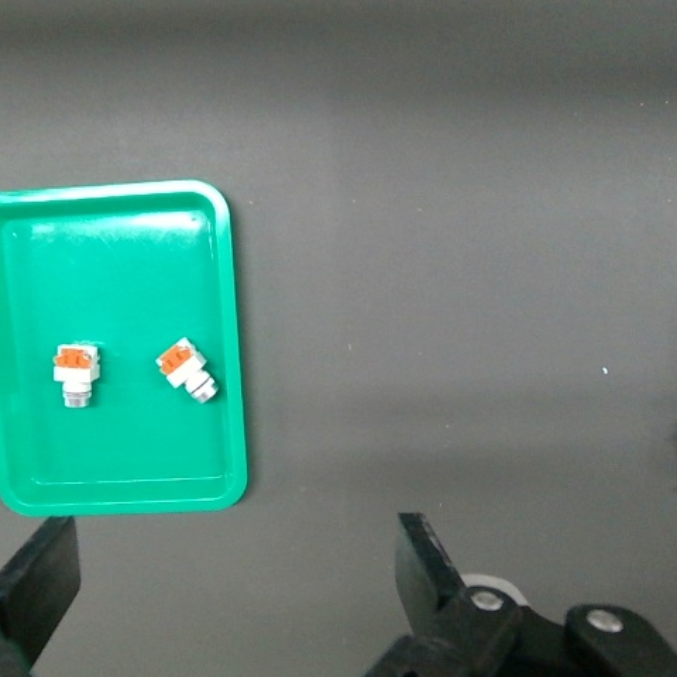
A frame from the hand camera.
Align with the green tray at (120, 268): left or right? Hmm, left.
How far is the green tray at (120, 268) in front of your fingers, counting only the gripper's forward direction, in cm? Roughly 40.7 centimeters ahead of the tips.
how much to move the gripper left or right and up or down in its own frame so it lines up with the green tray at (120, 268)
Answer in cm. You'd move 14.8 centimeters to the left and 10.5 centimeters up.
